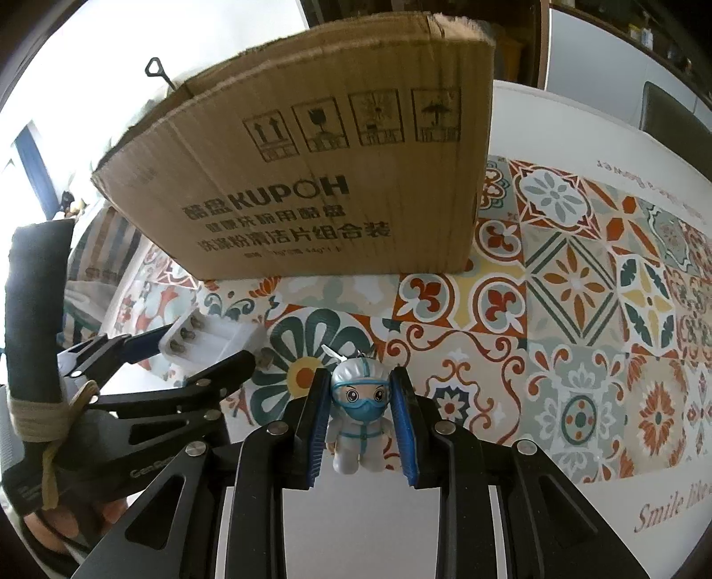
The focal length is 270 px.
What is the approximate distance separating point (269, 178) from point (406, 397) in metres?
0.113

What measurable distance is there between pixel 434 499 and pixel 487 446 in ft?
0.290

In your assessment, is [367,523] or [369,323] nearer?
[367,523]

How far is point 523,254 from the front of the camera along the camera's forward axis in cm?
18.0

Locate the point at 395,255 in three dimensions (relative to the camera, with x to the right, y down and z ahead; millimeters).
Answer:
(22, -32, 170)

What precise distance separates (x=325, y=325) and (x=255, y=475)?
13.5cm

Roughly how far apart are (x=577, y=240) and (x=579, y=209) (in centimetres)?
4.5

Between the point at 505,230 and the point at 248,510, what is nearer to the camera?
the point at 248,510

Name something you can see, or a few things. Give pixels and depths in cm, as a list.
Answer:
- tile-patterned cloth (579,285): 15.9 cm

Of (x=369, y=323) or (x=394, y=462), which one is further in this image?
(x=369, y=323)

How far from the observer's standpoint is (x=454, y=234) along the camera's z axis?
0.469ft

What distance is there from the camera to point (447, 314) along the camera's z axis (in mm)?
173

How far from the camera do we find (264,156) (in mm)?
103

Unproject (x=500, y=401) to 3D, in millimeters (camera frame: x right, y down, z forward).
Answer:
(84, 57, 142)

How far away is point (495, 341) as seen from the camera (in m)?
0.158

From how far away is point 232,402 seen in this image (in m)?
0.175

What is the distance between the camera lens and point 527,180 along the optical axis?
0.212 metres

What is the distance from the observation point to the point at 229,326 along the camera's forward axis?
182 mm
